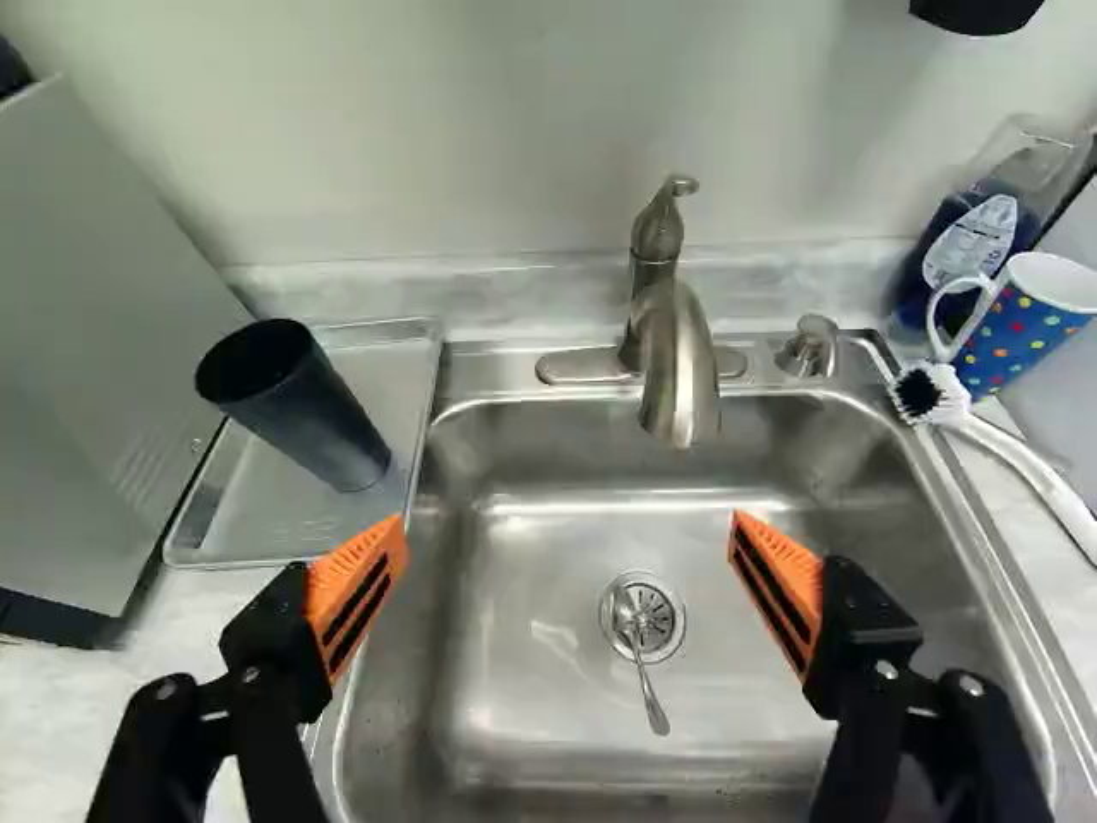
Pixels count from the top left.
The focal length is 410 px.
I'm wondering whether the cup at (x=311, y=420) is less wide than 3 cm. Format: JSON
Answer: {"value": false}
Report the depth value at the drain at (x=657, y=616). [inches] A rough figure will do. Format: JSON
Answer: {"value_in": 22}
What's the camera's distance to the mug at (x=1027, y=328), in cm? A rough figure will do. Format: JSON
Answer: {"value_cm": 37}
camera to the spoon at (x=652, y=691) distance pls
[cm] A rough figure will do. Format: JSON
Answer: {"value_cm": 50}
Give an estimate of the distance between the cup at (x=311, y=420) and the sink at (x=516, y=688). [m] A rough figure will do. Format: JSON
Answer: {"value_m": 0.39}
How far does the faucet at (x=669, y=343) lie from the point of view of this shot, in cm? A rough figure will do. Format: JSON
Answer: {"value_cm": 26}
